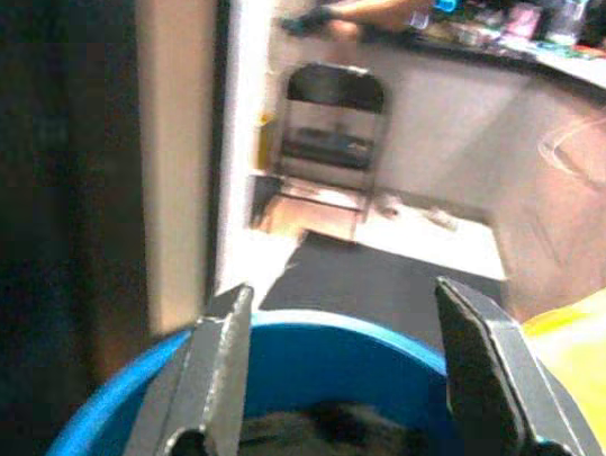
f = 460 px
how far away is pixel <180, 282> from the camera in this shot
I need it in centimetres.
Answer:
95.0
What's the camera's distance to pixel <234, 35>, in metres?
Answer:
0.936
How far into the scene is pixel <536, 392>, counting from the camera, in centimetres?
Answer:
7.2
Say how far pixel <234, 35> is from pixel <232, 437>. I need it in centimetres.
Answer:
97.0
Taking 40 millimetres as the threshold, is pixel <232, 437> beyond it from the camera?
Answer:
Yes.
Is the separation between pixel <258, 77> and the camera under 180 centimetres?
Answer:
Yes.
